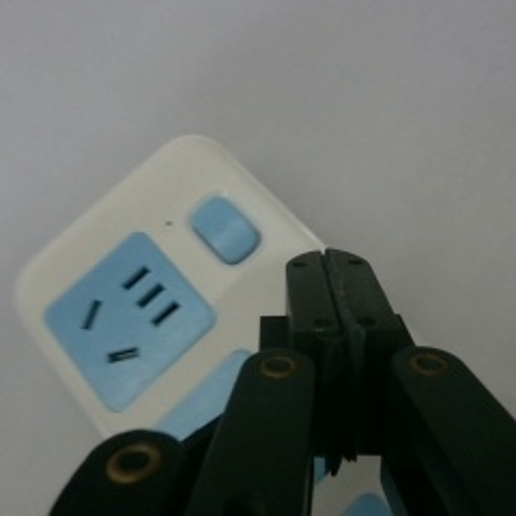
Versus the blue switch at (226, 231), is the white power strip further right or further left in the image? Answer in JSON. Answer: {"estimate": "left"}
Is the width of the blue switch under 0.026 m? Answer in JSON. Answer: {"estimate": true}
